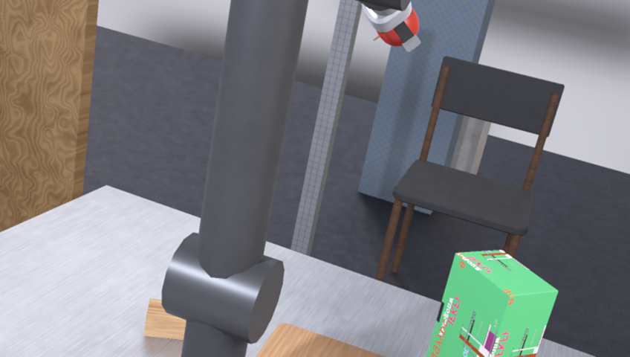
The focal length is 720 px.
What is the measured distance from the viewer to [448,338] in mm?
782

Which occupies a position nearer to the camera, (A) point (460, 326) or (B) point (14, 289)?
(A) point (460, 326)

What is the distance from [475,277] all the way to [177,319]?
0.344m

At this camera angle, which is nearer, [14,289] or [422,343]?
[14,289]

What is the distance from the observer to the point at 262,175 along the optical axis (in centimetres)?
58.2

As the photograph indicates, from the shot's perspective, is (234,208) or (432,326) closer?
(234,208)

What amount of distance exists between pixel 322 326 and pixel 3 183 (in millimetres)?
1718

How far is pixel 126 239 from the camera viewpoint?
1.056 meters

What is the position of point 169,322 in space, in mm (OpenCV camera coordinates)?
(-169, 167, 840)

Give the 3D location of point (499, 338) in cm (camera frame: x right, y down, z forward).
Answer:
(18.4, 15.9, 71.8)

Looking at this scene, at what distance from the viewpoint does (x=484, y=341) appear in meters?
0.732

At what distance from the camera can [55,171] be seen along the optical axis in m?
2.227

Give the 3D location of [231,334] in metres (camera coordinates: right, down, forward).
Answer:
(-0.072, 0.134, 0.623)

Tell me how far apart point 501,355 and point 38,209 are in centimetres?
189.3

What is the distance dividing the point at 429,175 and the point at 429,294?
475mm

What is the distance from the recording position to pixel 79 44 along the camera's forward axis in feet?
6.795

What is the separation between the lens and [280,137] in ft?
1.907

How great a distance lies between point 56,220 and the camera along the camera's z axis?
1.070 metres

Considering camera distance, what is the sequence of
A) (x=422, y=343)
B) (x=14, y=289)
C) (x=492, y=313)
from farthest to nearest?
(x=422, y=343) → (x=14, y=289) → (x=492, y=313)

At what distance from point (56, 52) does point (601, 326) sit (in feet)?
7.012

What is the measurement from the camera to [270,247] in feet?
3.682

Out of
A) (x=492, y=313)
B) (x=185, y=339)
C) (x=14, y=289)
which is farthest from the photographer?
(x=14, y=289)

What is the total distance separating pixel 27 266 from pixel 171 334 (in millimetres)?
234
